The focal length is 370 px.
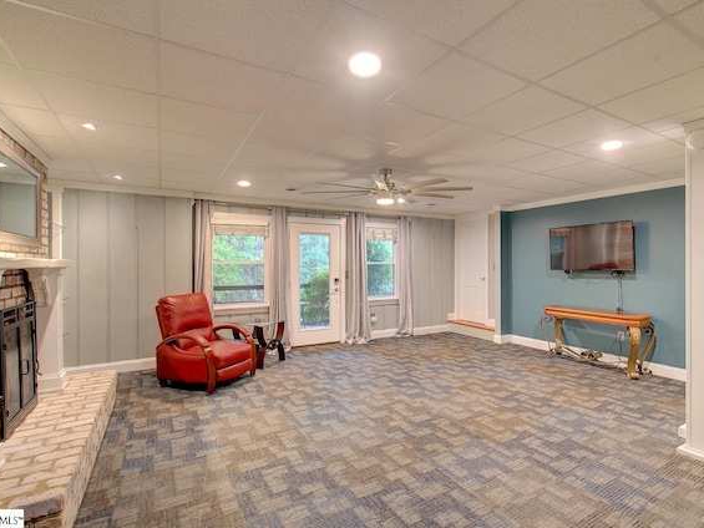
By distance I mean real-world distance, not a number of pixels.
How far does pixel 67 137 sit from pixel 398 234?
5054 millimetres

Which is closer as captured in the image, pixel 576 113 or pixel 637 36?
pixel 637 36

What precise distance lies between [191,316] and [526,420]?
3.84 m

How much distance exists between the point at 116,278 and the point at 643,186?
6.81 meters

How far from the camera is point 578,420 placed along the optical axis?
315cm

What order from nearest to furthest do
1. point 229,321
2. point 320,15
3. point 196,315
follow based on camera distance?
point 320,15 < point 196,315 < point 229,321

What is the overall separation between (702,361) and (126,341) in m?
5.86

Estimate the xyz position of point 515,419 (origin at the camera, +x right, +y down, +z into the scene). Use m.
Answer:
(1.46, 1.38, 3.20)

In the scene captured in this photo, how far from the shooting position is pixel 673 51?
166 cm

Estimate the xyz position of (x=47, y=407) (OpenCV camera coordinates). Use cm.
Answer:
(-236, 112, 293)

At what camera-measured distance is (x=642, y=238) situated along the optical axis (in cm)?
456

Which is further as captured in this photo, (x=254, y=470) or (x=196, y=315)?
(x=196, y=315)

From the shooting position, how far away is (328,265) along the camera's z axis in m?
6.37

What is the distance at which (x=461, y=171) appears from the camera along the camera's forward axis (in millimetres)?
3914

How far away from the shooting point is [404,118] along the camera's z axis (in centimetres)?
250

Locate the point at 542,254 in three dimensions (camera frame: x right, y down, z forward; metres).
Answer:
(3.12, -0.15, 5.86)

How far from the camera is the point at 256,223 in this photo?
18.9 feet

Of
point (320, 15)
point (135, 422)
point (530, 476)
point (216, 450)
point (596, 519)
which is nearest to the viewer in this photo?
point (320, 15)

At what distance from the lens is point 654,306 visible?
4.45 meters

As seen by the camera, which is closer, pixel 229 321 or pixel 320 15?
pixel 320 15

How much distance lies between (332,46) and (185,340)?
3.75m

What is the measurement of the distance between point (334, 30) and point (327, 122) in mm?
1029

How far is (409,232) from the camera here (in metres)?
6.99
